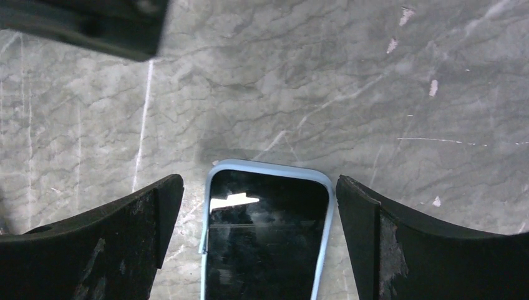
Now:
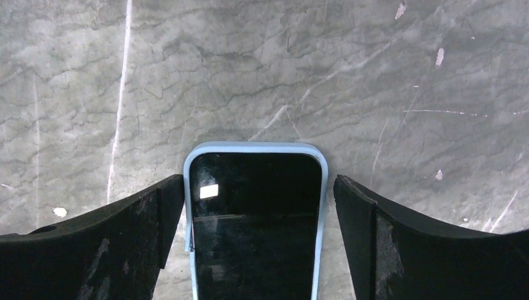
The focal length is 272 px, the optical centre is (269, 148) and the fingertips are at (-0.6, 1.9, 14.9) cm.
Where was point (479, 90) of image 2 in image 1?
[476, 120]
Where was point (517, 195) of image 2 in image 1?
[525, 227]
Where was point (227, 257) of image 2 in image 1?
[234, 264]
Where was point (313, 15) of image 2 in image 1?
[308, 51]
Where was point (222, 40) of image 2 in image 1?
[227, 73]
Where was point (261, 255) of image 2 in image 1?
[265, 267]
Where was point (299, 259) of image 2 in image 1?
[300, 275]
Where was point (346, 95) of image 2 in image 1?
[340, 123]
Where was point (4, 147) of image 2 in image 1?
[54, 158]
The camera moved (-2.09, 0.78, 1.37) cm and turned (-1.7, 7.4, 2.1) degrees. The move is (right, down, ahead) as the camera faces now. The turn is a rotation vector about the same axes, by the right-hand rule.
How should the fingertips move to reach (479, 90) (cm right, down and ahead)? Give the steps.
Same point in image 1: (476, 120)
Lens distortion: small
Corrected for the turn = (476, 120) rotated by (1.7, -7.4, -2.1) degrees = (425, 108)
Shift in x = 425 - 479 = -54 px
Pixels from centre = 425 - 269 = 156 px
Depth = (focal length * move right - pixels from centre * move ahead) / shift = (272 * (-2.09) - 156 * 1.37) / (-54) = (-568.48 - 213.72) / (-54) = -782.2 / (-54) = 14.5 cm
Right of the camera: about 11.4 cm
Down from the camera: about -3.1 cm
From the fingertips = (right, down, depth) - fingertips = (11.4, -3.1, 14.5) - (-0.6, 1.9, 14.9) = (12.0, -5.0, -0.4) cm
Between the fingers? no
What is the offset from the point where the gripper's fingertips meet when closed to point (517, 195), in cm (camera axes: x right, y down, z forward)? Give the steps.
Same point in image 1: (525, 227)
Lens distortion: small
Corrected for the turn = (525, 227) rotated by (1.7, -7.4, -2.1) degrees = (466, 203)
Shift in x = 466 - 517 = -51 px
Pixels from centre = 466 - 269 = 197 px
Depth = (focal length * move right - pixels from centre * move ahead) / shift = (272 * (-2.09) - 197 * 1.37) / (-51) = (-568.48 - 269.89) / (-51) = -838.37 / (-51) = 16.4 cm
Right of the camera: about 15.2 cm
Down from the camera: about 2.8 cm
From the fingertips = (right, down, depth) - fingertips = (15.2, 2.8, 16.4) - (-0.6, 1.9, 14.9) = (15.8, 0.9, 1.5) cm
Between the fingers? no
